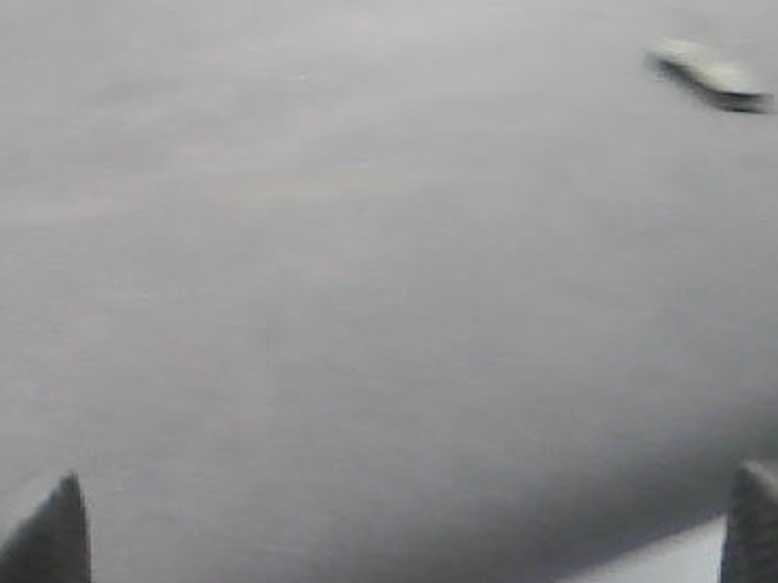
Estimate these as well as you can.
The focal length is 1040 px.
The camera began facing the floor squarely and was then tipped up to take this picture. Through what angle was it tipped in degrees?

approx. 52 degrees

